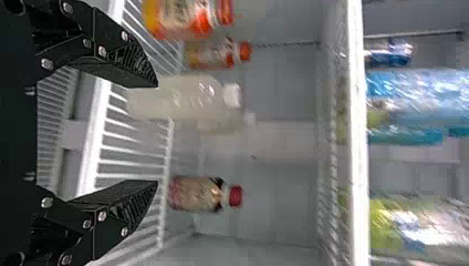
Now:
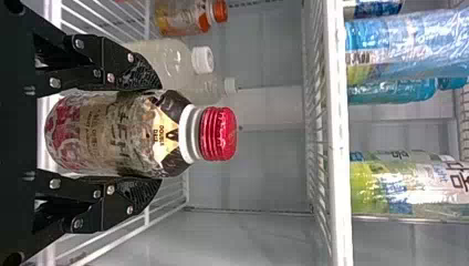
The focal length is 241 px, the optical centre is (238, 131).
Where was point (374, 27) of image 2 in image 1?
[388, 78]
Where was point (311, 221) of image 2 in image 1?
[319, 256]
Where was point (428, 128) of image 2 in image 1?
[437, 171]
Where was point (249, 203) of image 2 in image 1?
[258, 233]
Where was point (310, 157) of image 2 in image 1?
[321, 192]
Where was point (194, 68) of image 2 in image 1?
[225, 102]
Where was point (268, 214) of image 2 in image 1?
[277, 246]
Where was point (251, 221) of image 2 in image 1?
[261, 251]
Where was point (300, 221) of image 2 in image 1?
[309, 255]
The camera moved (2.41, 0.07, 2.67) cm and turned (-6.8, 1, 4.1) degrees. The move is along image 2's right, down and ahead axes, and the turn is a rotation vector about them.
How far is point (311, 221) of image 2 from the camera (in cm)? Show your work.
In image 1: (319, 256)
Lens distortion: small
Without the rotation = (319, 256) rotated by (6.8, -1, -4.1) degrees = (318, 216)
Disparity in x = 318 - 311 = 7 px, too small to triangulate
Estimated depth ~ 44.9 cm
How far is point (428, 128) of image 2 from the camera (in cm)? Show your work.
In image 1: (437, 171)
Lens distortion: small
Without the rotation = (437, 171) rotated by (6.8, -1, -4.1) degrees = (430, 128)
Disparity in x = 430 - 428 = 2 px, too small to triangulate
Estimated depth ~ 48.4 cm
